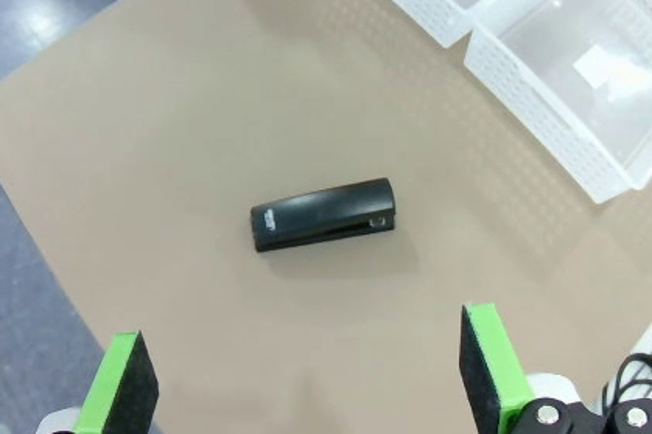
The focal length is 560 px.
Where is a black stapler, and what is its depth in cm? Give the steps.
Pixel: (347, 210)
Edges: (252, 230), (394, 202)
Size in the image = √((394 − 252)² + (230 − 202)²) = 145 px
Real size ≈ 11.3 cm
Distance = focal length × real size / size in the image = 560 × 11.3 / 145 = 43.6 cm
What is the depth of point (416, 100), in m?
0.520
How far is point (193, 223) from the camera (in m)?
0.481
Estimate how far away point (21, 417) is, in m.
1.244
